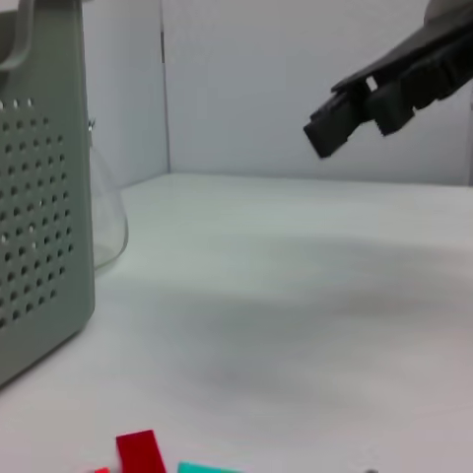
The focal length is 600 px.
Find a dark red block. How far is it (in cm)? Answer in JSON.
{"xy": [139, 450], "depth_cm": 23.3}
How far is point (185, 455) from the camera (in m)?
0.248
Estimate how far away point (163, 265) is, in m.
0.479
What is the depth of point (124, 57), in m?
0.779
